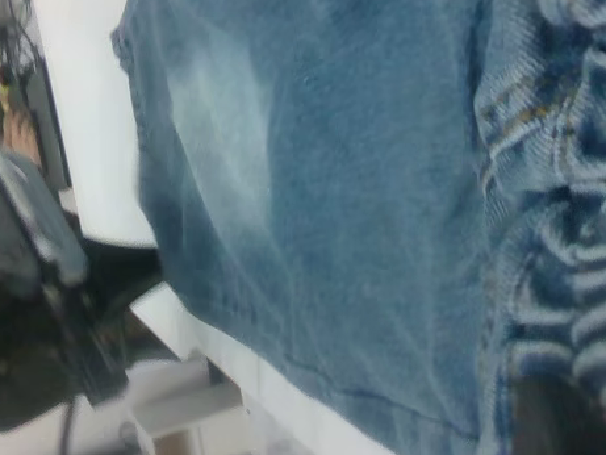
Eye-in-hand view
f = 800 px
Q: Please compare the spot at 82,140 and the spot at 563,437 and say which is nearer to the camera.
A: the spot at 563,437
Q: The spot at 197,332 and the spot at 101,82: which one is nearer to the camera?
A: the spot at 197,332
Q: What is the depth value of the spot at 320,429?
A: 0.396 m
Q: distance camera the spot at 93,47
A: 0.713 m
Q: Determine the distance from the spot at 67,8 to the spot at 197,332.
A: 0.378 m
